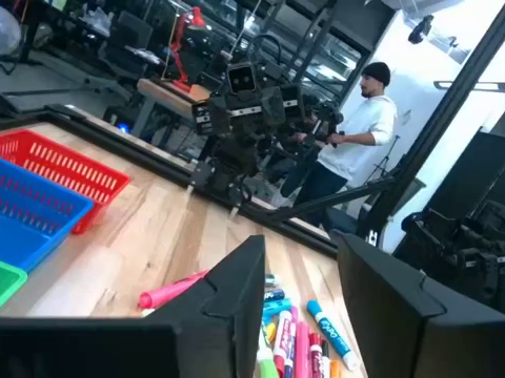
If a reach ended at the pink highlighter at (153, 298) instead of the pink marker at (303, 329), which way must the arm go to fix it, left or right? right
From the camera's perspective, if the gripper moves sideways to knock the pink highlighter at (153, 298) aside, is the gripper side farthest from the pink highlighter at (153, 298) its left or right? right
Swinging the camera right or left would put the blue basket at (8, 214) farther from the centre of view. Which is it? right
